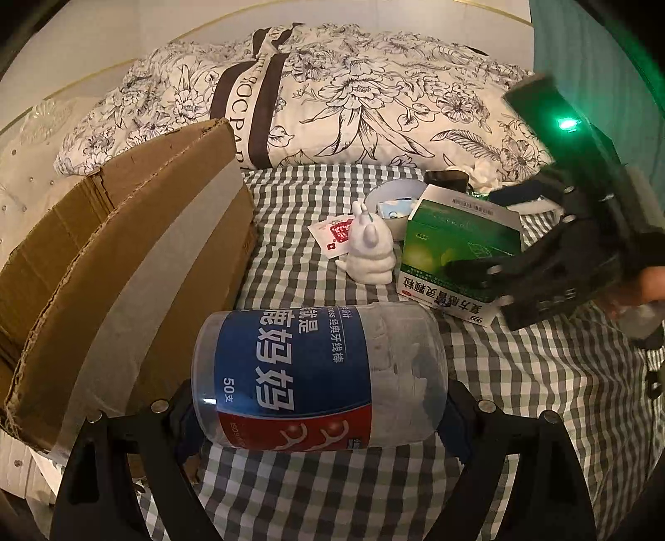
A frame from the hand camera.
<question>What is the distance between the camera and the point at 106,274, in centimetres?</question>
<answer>7 centimetres</answer>
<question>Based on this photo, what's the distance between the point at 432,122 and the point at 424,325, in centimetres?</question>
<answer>38 centimetres</answer>
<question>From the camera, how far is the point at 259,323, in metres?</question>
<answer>0.09 metres</answer>
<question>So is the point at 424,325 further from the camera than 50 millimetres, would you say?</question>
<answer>yes</answer>
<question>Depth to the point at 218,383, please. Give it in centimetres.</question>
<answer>7 centimetres</answer>
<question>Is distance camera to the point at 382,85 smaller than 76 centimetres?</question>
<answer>yes</answer>
